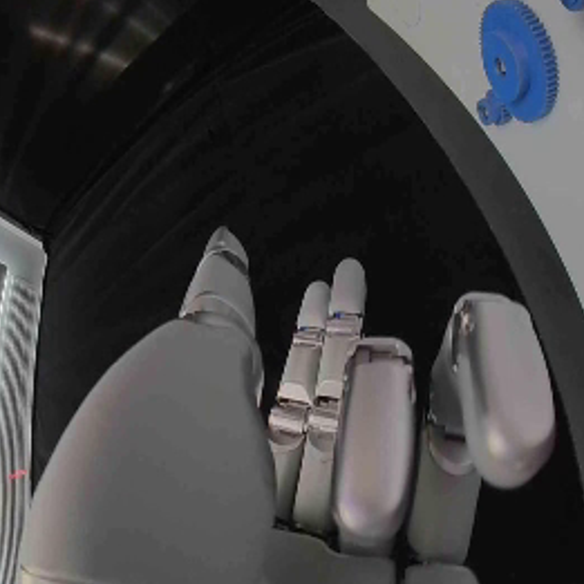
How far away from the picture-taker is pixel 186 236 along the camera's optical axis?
90.4 centimetres

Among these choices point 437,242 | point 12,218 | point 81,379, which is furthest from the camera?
point 12,218

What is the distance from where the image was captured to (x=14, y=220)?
1.312 meters

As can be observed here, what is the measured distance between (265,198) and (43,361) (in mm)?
1300

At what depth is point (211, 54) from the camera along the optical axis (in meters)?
1.176

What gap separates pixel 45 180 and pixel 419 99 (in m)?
1.763

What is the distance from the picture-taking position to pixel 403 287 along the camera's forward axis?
583 mm

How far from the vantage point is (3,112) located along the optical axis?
36.70 inches

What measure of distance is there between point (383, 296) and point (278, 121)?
531mm

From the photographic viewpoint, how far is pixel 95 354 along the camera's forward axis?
97.4 cm

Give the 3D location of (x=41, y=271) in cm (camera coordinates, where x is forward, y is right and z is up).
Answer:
(141.4, -144.9, 15.0)

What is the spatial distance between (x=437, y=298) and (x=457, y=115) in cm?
34.6

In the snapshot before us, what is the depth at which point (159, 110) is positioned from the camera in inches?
48.97

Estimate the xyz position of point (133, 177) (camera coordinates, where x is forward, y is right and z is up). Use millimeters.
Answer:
(1178, -658, 414)

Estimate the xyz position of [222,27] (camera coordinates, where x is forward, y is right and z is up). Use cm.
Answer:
(112.6, -24.7, 90.5)

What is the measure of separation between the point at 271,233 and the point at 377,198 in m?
0.258

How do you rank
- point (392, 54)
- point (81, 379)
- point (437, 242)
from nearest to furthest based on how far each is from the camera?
1. point (392, 54)
2. point (437, 242)
3. point (81, 379)

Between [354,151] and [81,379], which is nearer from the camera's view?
[354,151]

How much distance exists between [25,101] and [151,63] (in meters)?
0.600

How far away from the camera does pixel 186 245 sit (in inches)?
35.12

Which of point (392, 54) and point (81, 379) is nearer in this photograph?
point (392, 54)

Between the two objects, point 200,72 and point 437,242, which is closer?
point 437,242

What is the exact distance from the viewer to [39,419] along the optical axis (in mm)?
1070
